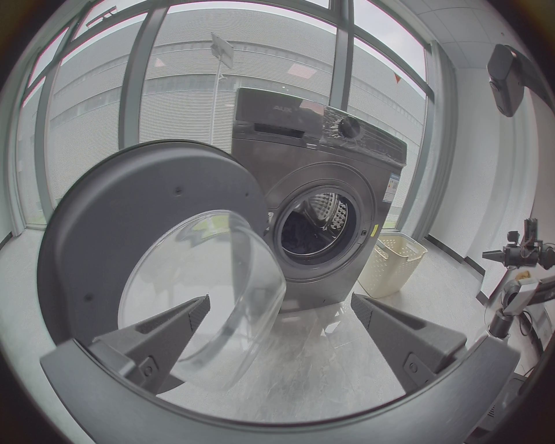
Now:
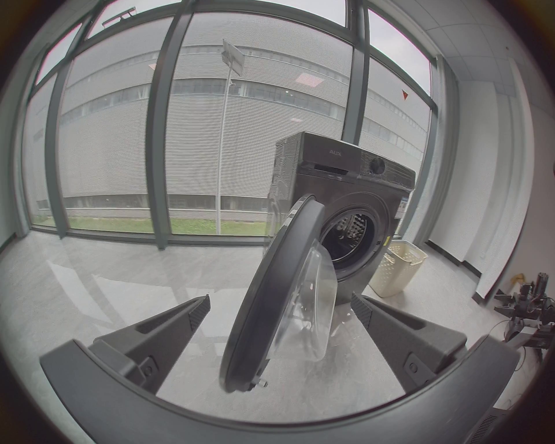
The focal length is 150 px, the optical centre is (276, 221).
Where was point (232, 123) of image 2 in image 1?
[205, 109]
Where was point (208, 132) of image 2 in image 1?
[181, 121]
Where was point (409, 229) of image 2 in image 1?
[407, 222]
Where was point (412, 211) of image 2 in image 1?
[410, 203]
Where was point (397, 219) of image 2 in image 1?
[386, 203]
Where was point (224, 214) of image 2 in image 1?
hidden
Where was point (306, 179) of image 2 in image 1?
[246, 145]
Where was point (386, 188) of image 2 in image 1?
[366, 158]
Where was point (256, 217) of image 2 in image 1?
hidden
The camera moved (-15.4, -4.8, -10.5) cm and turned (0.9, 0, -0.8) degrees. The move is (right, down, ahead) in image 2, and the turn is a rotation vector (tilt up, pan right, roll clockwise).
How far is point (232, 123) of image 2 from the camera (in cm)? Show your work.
Same point in image 1: (205, 109)
Lens distortion: too large to triangulate
Estimated depth ≈ 91.7 cm
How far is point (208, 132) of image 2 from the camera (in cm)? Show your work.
Same point in image 1: (181, 121)
Lens distortion: too large to triangulate
Estimated depth ≈ 90.9 cm
